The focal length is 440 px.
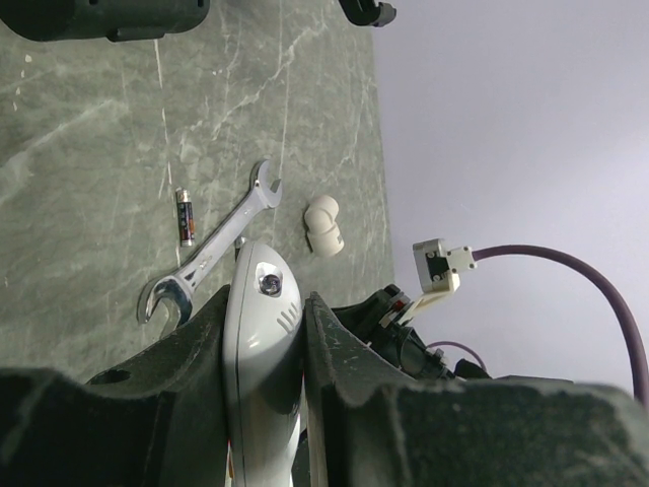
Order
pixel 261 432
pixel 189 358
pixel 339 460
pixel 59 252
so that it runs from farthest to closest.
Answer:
pixel 59 252
pixel 261 432
pixel 189 358
pixel 339 460

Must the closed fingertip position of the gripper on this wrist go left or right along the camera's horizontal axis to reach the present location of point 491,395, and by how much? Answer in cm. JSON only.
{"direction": "right", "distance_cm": 3.1}

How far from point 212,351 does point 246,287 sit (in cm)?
2.5

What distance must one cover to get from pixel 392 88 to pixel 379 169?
17.6cm

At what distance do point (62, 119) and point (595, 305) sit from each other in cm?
82.3

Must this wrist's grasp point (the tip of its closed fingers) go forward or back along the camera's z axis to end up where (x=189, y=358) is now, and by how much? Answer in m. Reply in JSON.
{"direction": "back", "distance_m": 0.064}

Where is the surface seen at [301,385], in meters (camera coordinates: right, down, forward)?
(-0.006, 0.038, 0.118)

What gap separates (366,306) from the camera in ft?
1.197

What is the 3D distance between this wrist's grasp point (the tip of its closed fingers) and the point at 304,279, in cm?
35.7

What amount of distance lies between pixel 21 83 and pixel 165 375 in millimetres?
222

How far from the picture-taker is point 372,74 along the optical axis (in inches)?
33.04

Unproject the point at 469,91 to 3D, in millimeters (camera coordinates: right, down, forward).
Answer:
(263, -278, 824)

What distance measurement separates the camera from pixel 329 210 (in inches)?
19.95

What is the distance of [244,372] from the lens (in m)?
0.103

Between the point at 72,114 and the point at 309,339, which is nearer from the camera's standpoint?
the point at 309,339

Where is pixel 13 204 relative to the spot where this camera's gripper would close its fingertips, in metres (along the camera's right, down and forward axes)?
(-0.141, -0.038, 0.061)

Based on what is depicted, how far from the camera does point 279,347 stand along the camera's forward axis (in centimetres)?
10.8

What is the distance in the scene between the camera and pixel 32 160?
0.723ft

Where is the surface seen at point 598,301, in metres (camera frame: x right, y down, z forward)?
(0.459, 0.098, 0.766)

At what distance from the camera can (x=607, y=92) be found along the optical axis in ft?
2.429

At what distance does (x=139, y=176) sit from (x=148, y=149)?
22 millimetres

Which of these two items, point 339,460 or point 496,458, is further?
point 339,460

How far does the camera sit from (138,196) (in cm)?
28.6

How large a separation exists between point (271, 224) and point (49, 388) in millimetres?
414

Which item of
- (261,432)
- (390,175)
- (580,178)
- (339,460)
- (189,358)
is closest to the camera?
(339,460)

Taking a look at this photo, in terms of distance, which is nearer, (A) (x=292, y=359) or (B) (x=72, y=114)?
(A) (x=292, y=359)

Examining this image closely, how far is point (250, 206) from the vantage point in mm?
402
